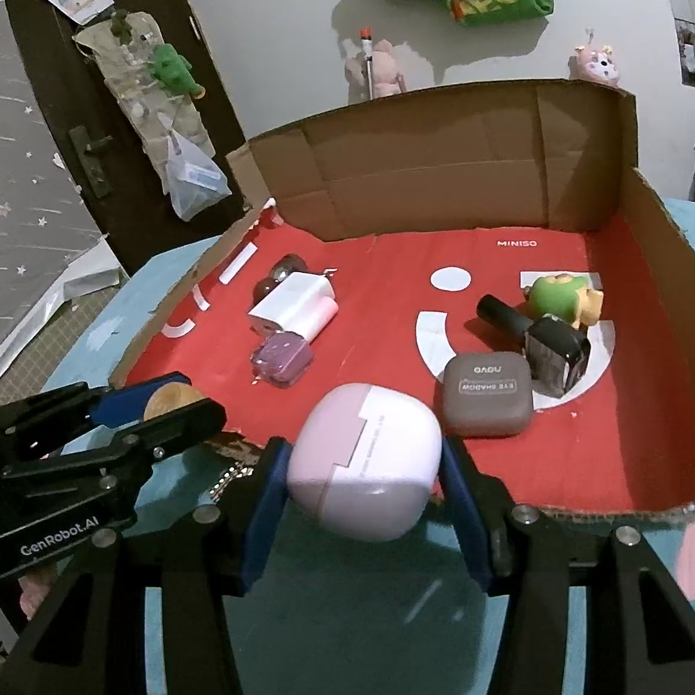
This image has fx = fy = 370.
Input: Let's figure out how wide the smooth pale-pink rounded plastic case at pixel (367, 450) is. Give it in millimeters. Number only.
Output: 45
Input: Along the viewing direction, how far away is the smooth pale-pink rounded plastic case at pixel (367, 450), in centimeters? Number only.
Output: 10.3
